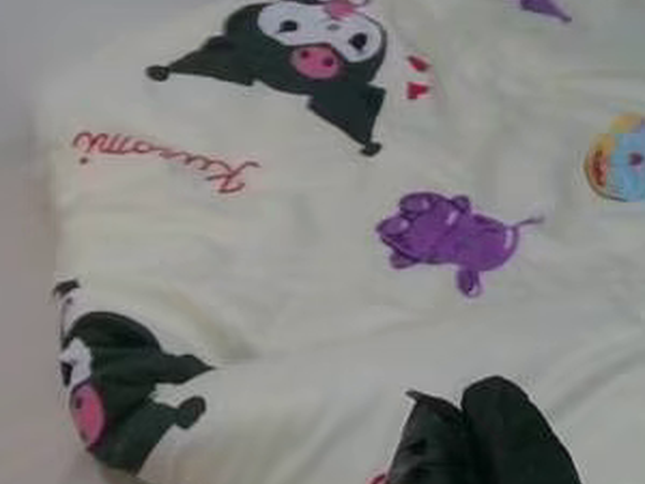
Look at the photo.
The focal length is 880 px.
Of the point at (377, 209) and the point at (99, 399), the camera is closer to the point at (99, 399).
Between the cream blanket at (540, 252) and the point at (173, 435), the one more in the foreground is the point at (173, 435).
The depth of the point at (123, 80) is 29.8 in.
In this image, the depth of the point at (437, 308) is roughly 21.7 in.
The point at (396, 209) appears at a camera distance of 25.1 in.
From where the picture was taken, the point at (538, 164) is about 26.2 in away.
